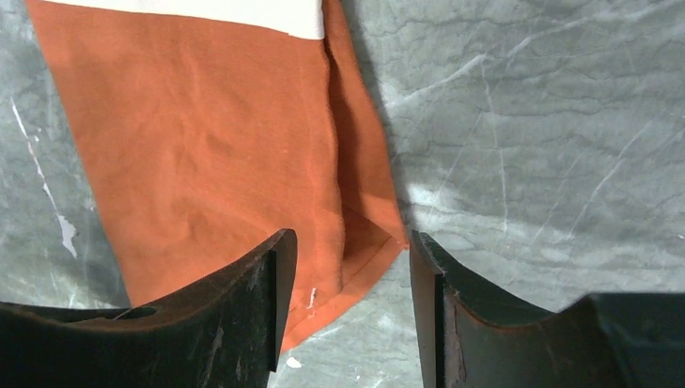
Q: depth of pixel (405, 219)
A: Estimated at 0.174 m.
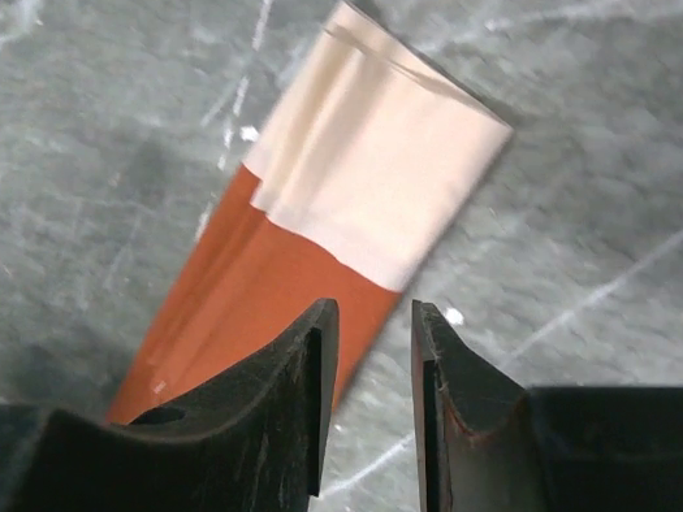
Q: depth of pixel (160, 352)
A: Estimated at 0.275 m.
